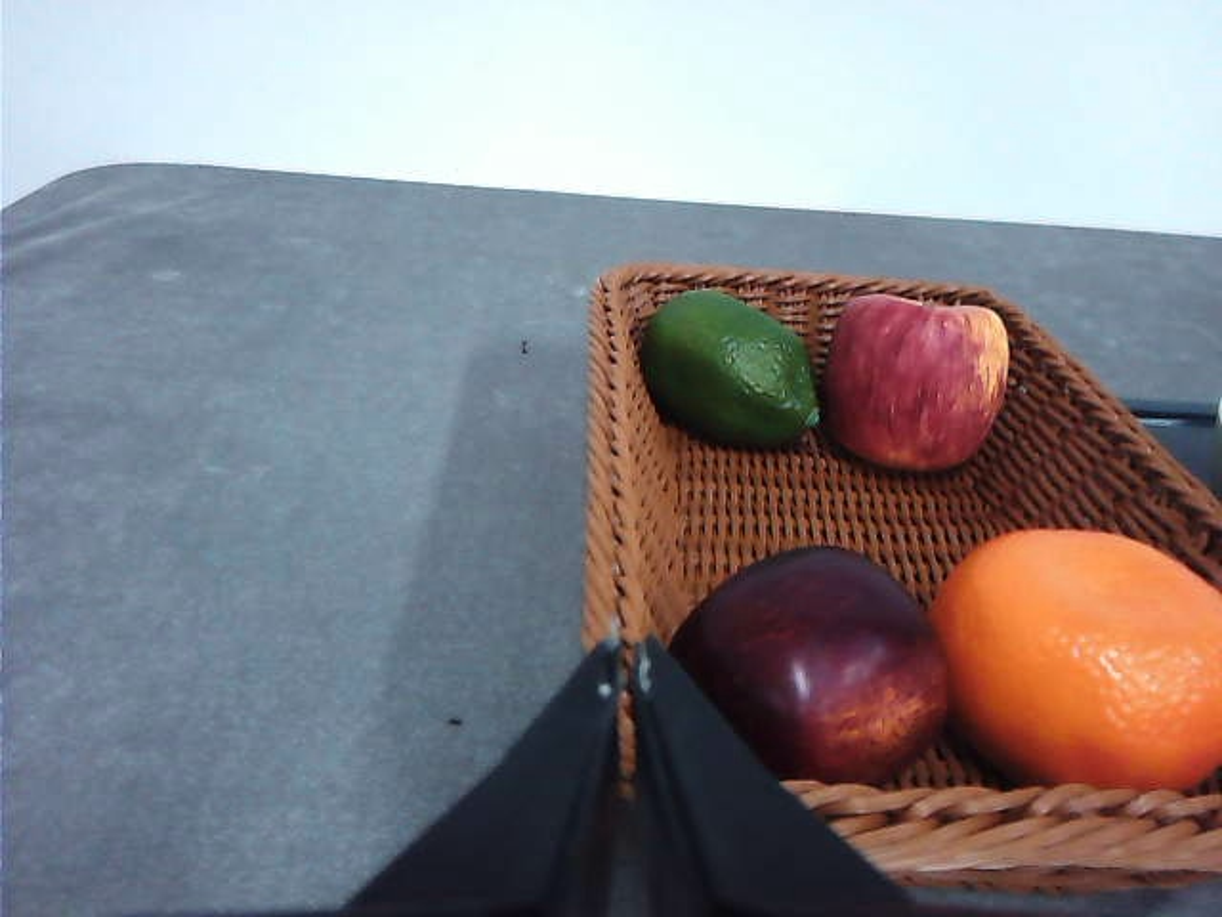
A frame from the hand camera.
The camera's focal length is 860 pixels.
Which direction must the orange near (1079, 635) be moved, horizontally, to be centred in the photograph?
(A) left (B) right
Answer:
A
In the image, does the orange near (1079, 635) appear up or down from the green fruit near (728, 371)?
(A) down (B) up
Answer:
A
Is the width of the red-and-yellow apple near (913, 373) over 5 cm?
(A) Yes (B) No
Answer:
A
The orange near (1079, 635) is the target. Which way does the basket near (680, 511) have to move in the image to reach it, right or left?
(A) right (B) left
Answer:
A
